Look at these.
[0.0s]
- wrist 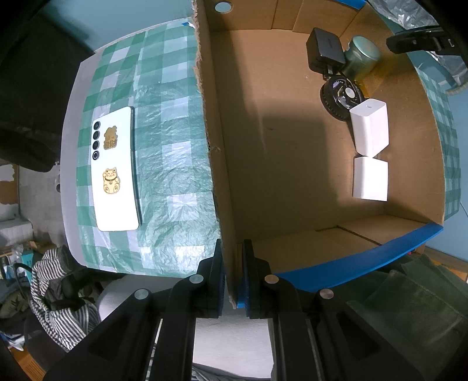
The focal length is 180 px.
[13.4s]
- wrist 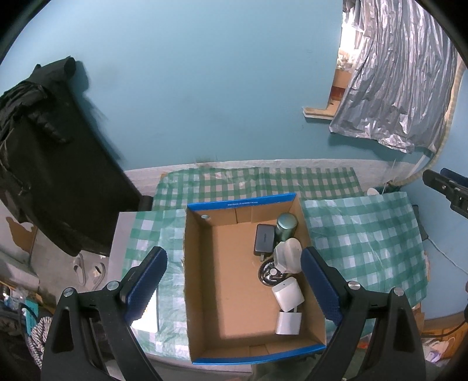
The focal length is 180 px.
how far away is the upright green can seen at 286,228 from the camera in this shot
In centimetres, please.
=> 34.7
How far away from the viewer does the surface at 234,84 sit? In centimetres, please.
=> 56.6
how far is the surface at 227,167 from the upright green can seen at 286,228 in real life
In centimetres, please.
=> 67.0
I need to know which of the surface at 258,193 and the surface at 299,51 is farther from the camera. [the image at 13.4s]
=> surface at 258,193
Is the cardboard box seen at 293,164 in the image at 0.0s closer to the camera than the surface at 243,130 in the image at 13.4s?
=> Yep
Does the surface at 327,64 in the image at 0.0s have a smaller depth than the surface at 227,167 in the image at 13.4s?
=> Yep
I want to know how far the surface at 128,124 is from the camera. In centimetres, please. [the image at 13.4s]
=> 69.2
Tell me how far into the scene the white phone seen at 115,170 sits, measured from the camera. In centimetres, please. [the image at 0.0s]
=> 19.1
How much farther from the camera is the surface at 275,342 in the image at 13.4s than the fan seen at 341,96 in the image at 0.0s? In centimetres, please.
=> 12.6
